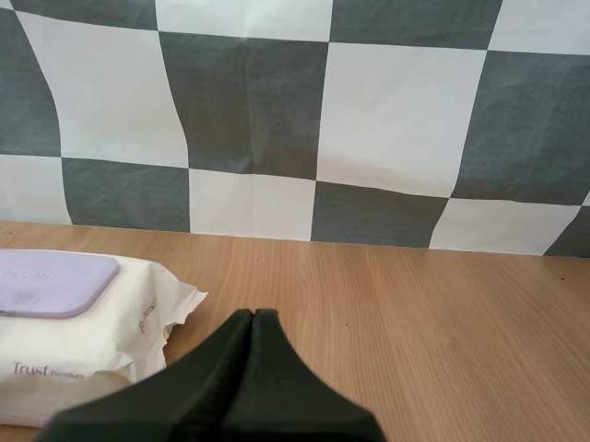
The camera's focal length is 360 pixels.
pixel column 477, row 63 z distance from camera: 13.7 in
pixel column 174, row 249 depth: 16.8 in
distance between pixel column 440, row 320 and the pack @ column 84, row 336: 12.0 in
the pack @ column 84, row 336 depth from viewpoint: 8.4 in
